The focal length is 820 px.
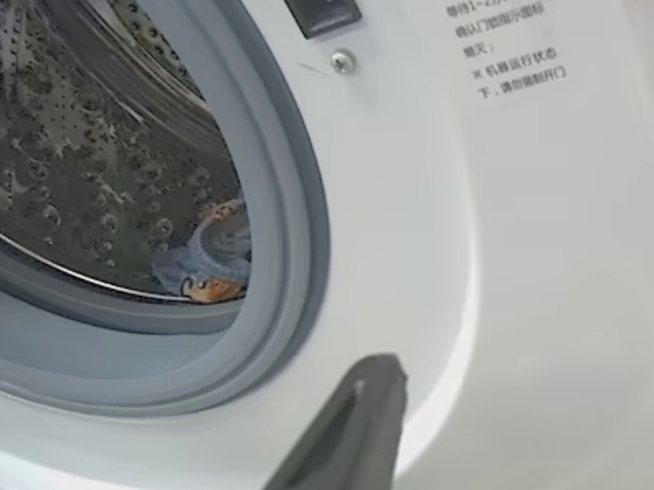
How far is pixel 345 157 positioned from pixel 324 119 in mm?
17

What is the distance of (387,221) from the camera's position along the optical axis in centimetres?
34.1

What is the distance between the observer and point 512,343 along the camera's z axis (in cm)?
33.1

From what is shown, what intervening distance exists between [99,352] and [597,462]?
0.959 ft

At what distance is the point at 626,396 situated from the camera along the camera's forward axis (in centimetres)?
32.6

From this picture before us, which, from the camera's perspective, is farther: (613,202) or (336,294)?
(336,294)

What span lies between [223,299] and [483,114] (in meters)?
0.28

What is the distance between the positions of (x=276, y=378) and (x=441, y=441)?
0.319 feet

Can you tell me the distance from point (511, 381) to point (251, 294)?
126mm

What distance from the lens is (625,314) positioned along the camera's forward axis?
29.8 cm

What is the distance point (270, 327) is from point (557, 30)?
21.9cm

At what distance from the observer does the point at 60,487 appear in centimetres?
56.6

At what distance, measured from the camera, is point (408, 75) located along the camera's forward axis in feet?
0.95

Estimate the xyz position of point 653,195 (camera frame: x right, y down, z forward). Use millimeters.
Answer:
(108, -17, 262)

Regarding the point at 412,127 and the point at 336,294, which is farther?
the point at 336,294

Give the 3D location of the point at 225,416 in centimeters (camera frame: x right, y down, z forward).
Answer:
(-5.4, 9.5, 48.1)

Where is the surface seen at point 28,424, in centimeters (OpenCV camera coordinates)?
(-17.2, 10.9, 55.1)

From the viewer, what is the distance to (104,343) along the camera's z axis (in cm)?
51.7

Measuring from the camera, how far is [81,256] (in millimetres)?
592

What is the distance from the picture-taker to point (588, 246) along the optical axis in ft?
0.94
